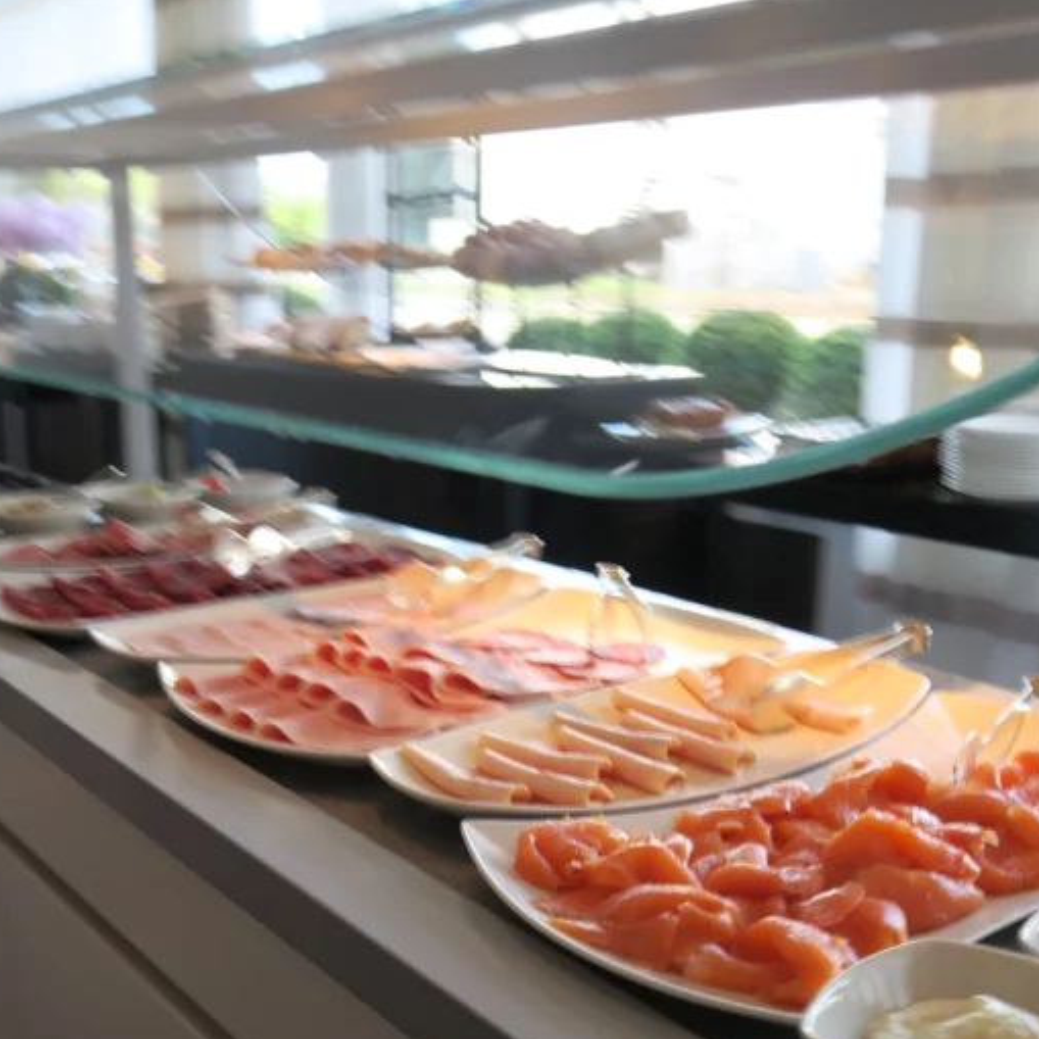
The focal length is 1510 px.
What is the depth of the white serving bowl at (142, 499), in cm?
178.1
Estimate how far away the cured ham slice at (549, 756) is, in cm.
92.3
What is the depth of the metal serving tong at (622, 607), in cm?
128.1
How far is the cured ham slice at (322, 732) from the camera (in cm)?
100.5
